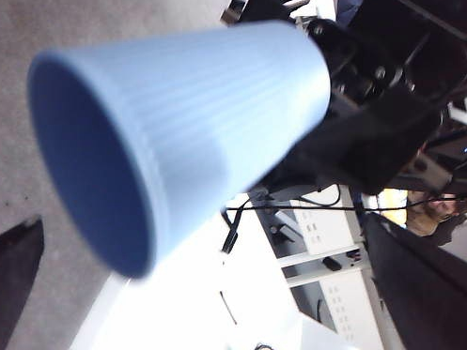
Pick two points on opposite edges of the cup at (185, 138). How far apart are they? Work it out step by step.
Actual size: about 5.6 cm
Edge pixels: (171, 34), (197, 228)
Size in the image = sqrt((197 - 171)^2 + (228 - 34)^2) = 196 px
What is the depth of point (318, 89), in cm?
16.3
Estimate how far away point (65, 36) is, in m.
0.334
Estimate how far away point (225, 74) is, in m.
0.122
